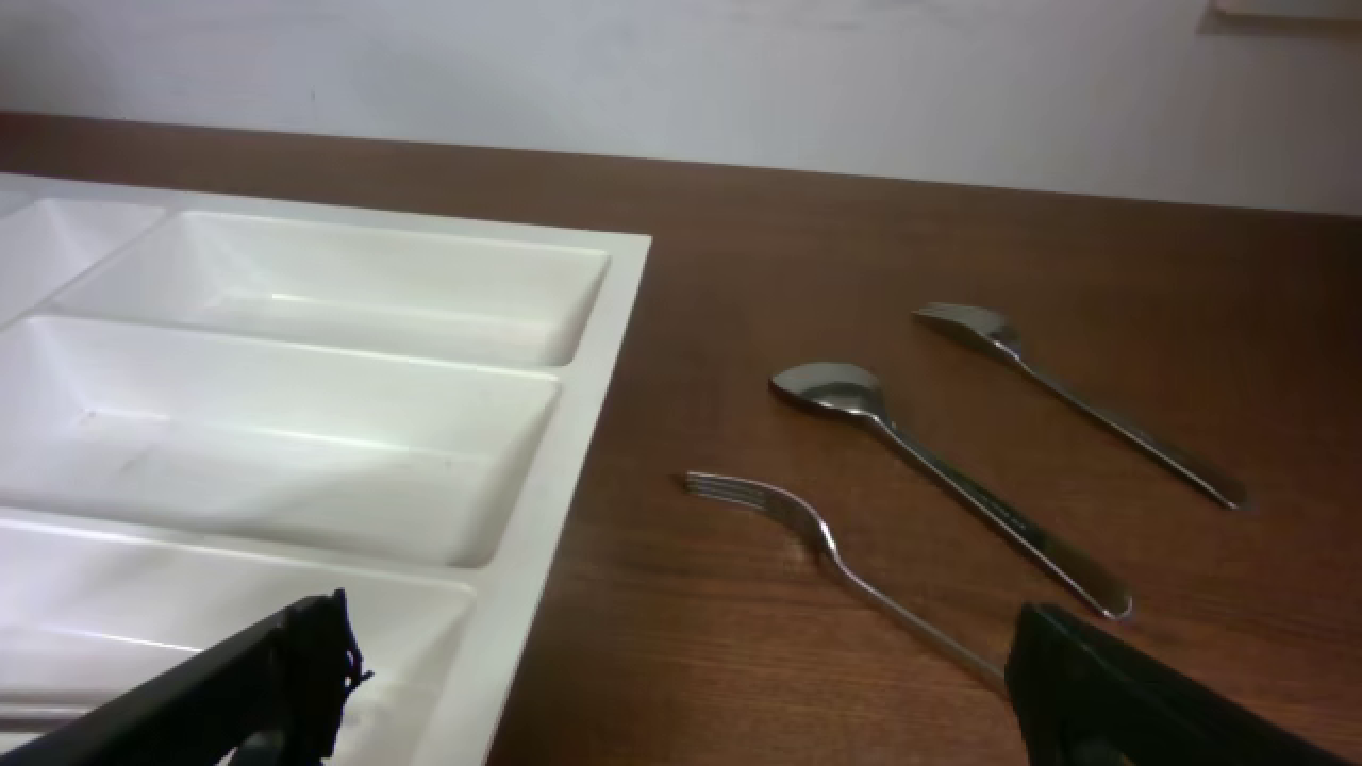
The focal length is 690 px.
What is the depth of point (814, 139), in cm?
57.2
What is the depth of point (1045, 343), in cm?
40.8
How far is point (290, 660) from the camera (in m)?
0.08
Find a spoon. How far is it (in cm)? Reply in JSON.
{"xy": [831, 386], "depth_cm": 35.6}
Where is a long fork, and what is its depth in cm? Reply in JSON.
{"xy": [750, 492], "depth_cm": 31.1}
